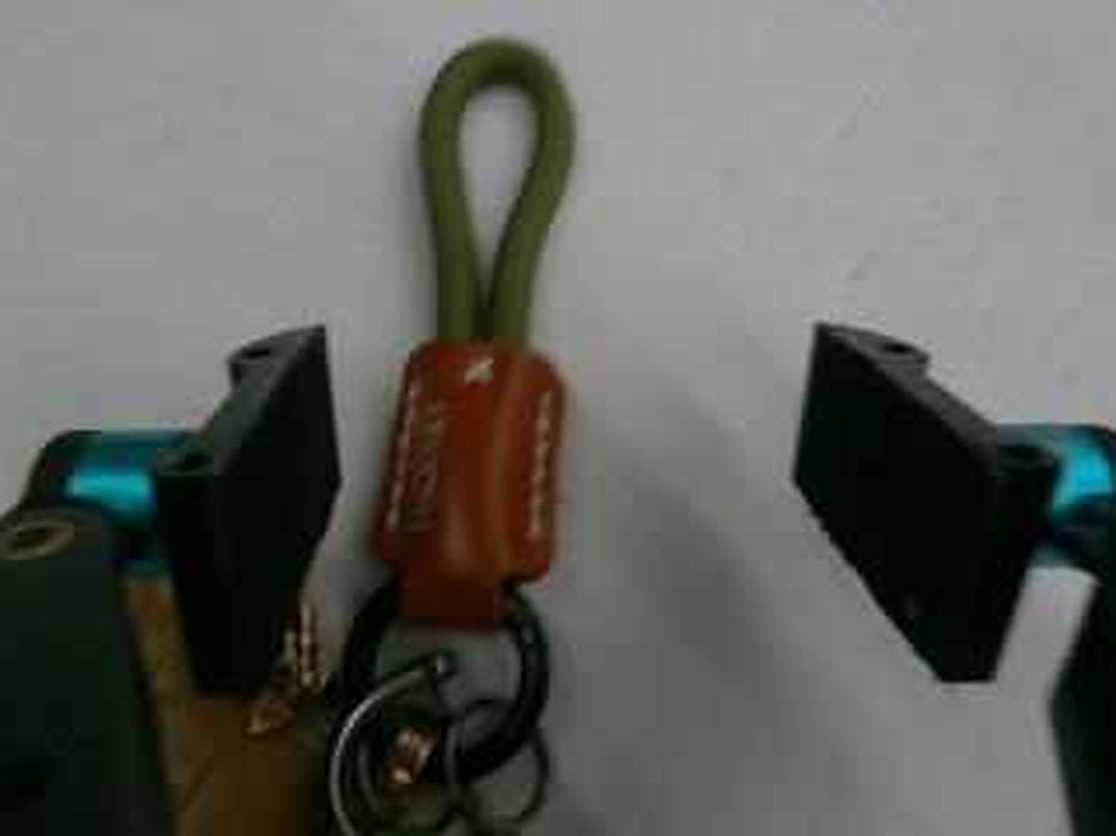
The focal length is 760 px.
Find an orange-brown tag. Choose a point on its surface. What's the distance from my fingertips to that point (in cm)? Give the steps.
Where the fingertips would meet: at (566, 463), depth ≈ 11.2 cm
Orange-brown tag: at (463, 519), depth ≈ 9.9 cm
Forward = object depth - fingertip depth = 9.9 - 11.2 = -1.3 cm
Right of the fingertips ≈ -1.4 cm
Down from the fingertips ≈ 0.7 cm
Straight-line distance = √(forward² + right² + down²) = √((-1.3)² + (-1.4)² + 0.7²) = 2.0 cm
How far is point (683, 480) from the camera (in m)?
0.114
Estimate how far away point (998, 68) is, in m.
0.149
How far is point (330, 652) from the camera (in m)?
0.104
